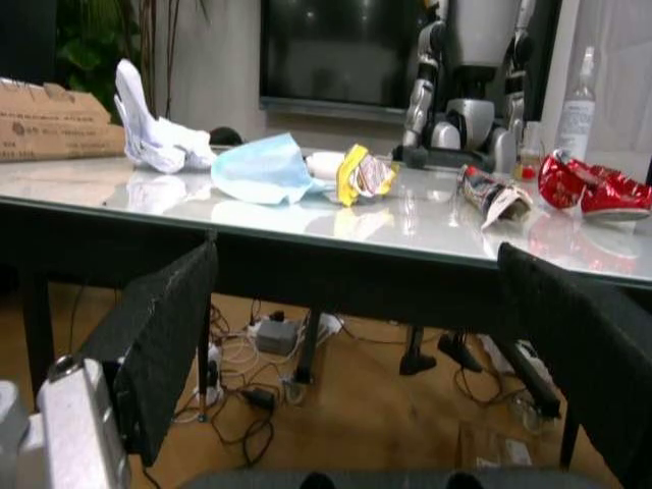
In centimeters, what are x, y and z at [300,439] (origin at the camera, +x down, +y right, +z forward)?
(54.0, -9.6, 123.7)

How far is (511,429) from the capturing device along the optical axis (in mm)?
1374

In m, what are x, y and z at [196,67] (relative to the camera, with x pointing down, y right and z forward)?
(-1.098, -1.056, 2.677)

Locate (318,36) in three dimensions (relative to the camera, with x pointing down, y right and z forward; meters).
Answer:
(-1.154, -0.053, 2.400)

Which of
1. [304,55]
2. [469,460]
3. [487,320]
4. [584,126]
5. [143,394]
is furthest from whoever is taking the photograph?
[304,55]

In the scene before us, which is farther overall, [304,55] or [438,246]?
[304,55]

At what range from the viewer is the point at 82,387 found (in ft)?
0.216

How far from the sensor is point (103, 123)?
1.753ft

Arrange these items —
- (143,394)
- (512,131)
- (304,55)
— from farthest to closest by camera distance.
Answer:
(304,55) > (512,131) > (143,394)

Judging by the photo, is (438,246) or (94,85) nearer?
(438,246)

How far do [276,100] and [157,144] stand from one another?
2.201m

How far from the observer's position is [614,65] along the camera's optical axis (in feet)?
5.723

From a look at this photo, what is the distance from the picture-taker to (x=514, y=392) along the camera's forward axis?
1.582 metres

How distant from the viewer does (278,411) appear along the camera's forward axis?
134.8 centimetres

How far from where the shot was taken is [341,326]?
196.7 cm

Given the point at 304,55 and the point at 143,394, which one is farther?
the point at 304,55

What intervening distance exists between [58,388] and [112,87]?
277.3 centimetres

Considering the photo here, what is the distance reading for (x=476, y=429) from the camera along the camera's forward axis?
102.5 centimetres

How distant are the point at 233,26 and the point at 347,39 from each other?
0.920m

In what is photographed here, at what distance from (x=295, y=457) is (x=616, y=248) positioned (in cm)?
109.9

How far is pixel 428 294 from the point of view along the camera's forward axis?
0.246m

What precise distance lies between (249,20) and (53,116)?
7.889 ft

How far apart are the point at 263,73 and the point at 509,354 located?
2.128m
